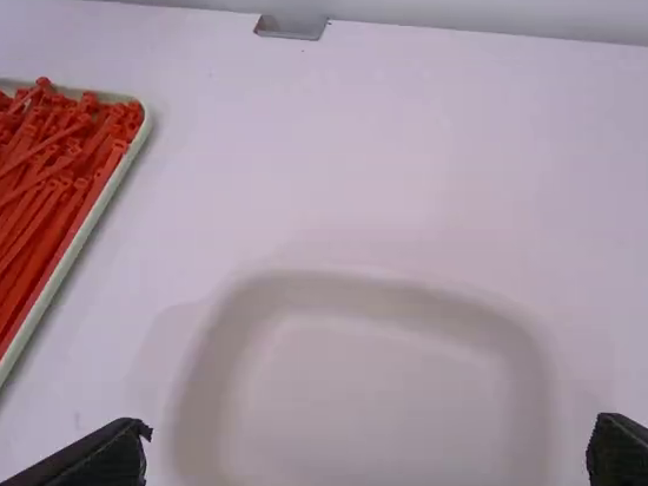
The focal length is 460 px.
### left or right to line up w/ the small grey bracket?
left

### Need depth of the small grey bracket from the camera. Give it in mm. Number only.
434

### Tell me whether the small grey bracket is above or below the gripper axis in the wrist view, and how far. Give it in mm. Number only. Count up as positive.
+93

